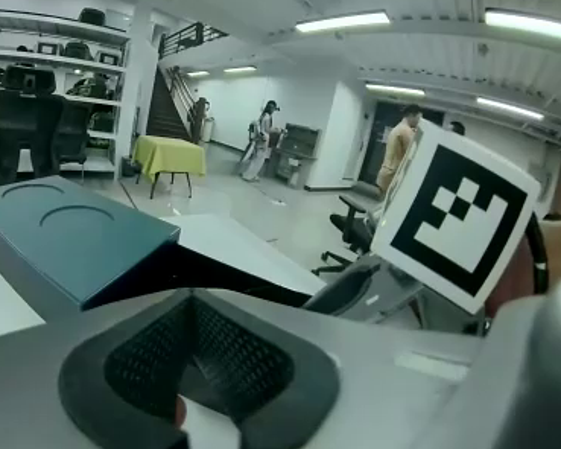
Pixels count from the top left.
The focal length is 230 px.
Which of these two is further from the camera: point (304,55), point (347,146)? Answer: Point (347,146).
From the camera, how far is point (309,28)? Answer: 7.9 feet.
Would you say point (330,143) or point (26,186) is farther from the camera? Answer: Point (330,143).
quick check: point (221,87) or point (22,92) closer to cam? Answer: Point (22,92).
